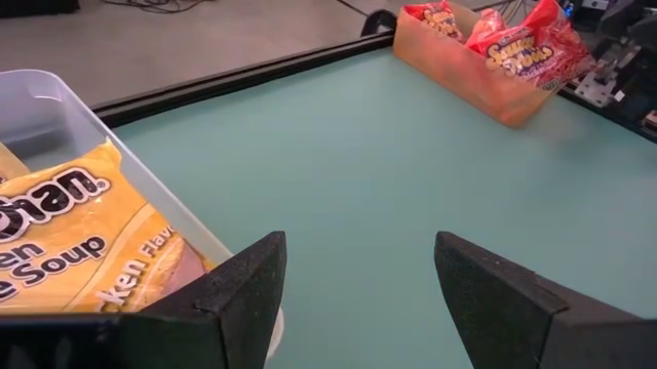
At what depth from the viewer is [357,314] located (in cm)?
23.5

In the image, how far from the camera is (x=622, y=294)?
0.985 feet

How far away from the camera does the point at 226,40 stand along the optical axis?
2.13 metres

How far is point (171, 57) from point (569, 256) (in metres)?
2.09

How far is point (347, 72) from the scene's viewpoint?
46.7 cm

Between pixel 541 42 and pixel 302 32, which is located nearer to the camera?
pixel 541 42

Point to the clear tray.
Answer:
(46, 107)

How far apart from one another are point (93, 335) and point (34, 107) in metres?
0.29

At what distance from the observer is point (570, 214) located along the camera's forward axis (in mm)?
363

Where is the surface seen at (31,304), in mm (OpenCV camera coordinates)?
(-99, 39, 108)

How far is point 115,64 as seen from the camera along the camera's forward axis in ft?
5.67

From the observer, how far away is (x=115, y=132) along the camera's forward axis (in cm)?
29.9

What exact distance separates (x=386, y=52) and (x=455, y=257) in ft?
1.68

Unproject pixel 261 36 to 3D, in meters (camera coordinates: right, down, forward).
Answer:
(-0.480, -1.035, 2.262)

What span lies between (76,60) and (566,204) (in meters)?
2.14

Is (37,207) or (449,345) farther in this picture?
(449,345)

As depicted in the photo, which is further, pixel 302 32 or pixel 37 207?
pixel 302 32

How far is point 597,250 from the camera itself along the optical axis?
33.3cm
